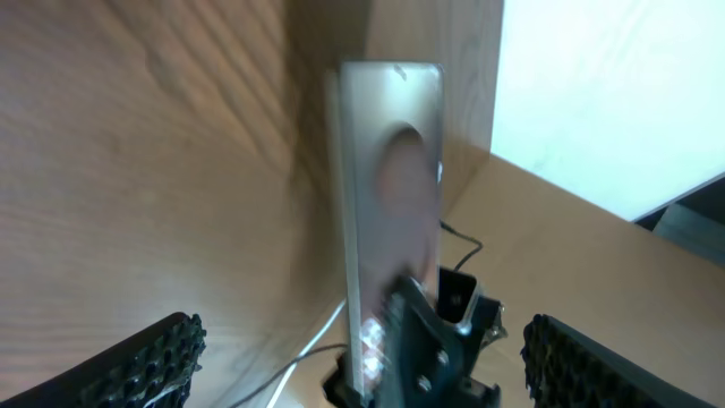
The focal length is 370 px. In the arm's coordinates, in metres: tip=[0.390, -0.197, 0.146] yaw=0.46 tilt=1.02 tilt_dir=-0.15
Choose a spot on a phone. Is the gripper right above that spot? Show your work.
Phone: pixel (386, 94)
Where the gripper would land: (59, 95)
Gap right in the image ≈ 0.103 m
Gap up in the image ≈ -0.020 m
Image right, in the arm's axes = (cos(yaw), sin(yaw)) = (cos(0.46), sin(0.46)) = (0.896, 0.444)
Image up, in the arm's axes = (-sin(yaw), cos(yaw)) = (-0.444, 0.896)
Move = gap right × image right + gap up × image up = 0.103 × (0.896, 0.444) + (-0.020) × (-0.444, 0.896) = (0.101, 0.028) m
Goal = tip + move = (0.390, -0.197) + (0.101, 0.028) = (0.491, -0.169) m
Length of the move = √(0.101² + 0.028²) = 0.105 m
Lined up (within 0.02 m)? 0.105 ≥ 0.02, so no
